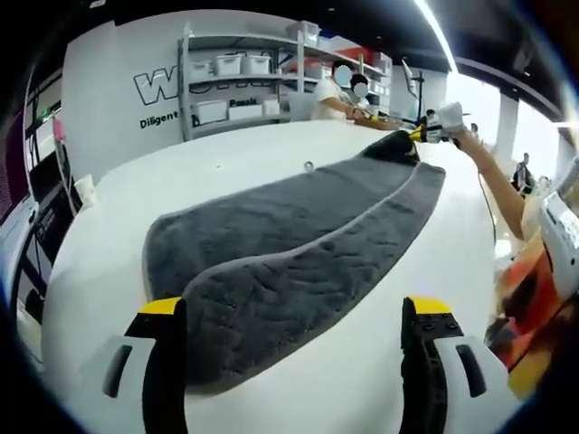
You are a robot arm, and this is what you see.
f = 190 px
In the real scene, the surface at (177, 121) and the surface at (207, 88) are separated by 61.2 cm, point to point.
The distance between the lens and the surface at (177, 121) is 195.2 cm.
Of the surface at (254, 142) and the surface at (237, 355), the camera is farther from the surface at (254, 142).
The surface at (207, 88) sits 198.4 cm from the camera.
